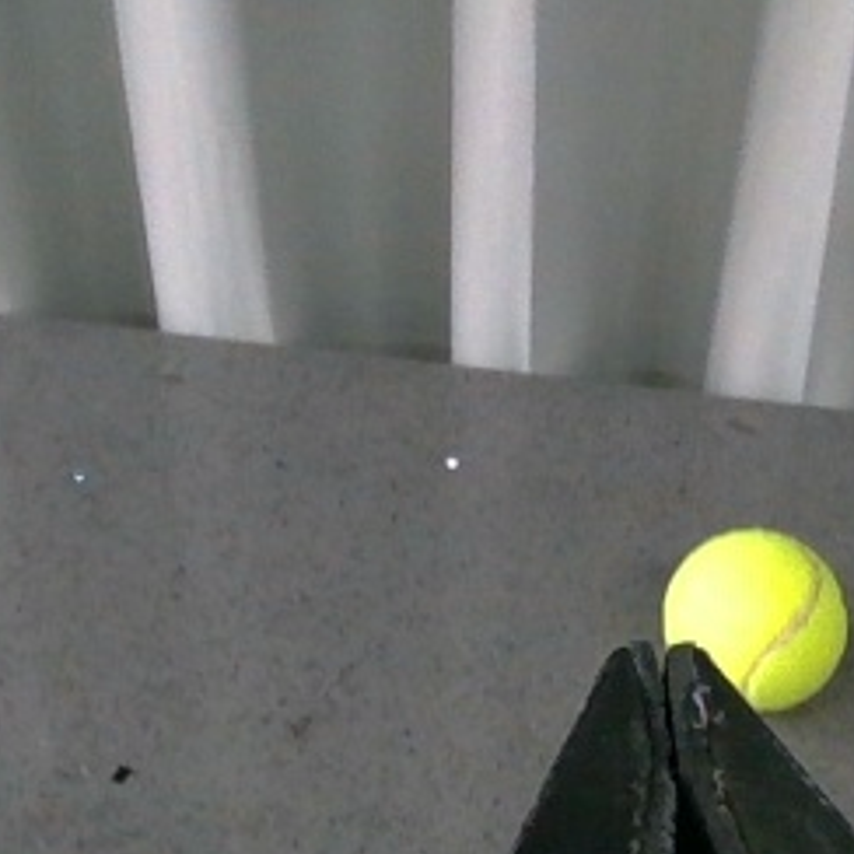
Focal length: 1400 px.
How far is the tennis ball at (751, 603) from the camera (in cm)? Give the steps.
Real span ≈ 6.5 cm
Edge pixels: (690, 557), (835, 667)
Span in the image = sqrt((835 - 690)^2 + (667 - 557)^2) = 182 px
Distance = focal length * real span / span in the image = 1400 * 6.5 / 182 = 50.0 cm
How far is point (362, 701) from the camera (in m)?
0.524
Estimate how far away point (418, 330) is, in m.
0.732
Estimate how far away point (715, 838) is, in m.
0.078
